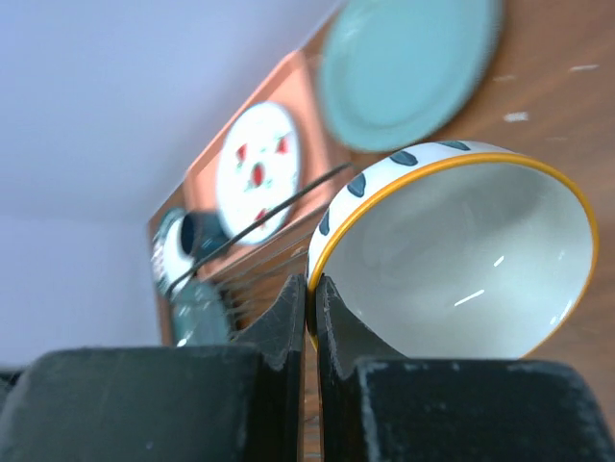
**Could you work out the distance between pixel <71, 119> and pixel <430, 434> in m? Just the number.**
0.696

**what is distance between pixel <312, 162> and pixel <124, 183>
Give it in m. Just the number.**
0.484

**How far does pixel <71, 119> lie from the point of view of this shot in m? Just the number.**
0.576

